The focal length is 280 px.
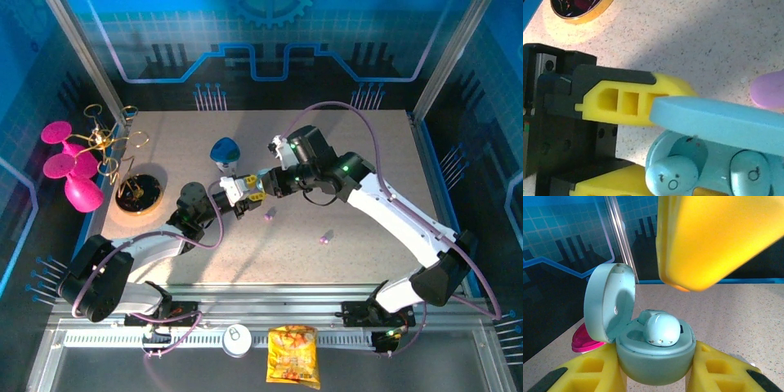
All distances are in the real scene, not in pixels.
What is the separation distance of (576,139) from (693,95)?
0.073 metres

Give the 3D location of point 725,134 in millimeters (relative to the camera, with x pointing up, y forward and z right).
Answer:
(-10, 78, 20)

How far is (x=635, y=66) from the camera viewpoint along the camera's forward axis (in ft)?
1.441

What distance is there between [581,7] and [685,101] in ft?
1.505

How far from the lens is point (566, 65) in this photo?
0.156 metres

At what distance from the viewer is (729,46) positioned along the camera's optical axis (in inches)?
15.00

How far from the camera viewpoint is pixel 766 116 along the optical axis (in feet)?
0.291

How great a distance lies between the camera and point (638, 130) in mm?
408

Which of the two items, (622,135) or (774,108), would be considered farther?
(622,135)

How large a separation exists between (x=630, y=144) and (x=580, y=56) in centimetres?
26.6

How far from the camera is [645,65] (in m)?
0.432

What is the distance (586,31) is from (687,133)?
466 mm

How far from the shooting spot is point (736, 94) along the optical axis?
0.360 meters

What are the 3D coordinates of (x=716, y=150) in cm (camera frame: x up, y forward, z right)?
(-2.1, 11.3, 2.6)

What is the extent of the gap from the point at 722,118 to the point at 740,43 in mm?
322

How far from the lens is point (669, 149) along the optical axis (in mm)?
115

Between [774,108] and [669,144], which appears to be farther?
[774,108]

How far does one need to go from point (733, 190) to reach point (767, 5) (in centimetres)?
33.1

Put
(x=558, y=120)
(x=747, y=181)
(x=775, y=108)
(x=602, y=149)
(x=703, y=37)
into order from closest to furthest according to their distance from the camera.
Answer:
(x=747, y=181), (x=558, y=120), (x=602, y=149), (x=775, y=108), (x=703, y=37)

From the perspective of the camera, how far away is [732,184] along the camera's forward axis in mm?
108

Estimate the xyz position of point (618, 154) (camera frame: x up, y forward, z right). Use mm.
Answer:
(-85, 412, -53)

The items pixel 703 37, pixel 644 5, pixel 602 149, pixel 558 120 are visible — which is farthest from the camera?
pixel 644 5
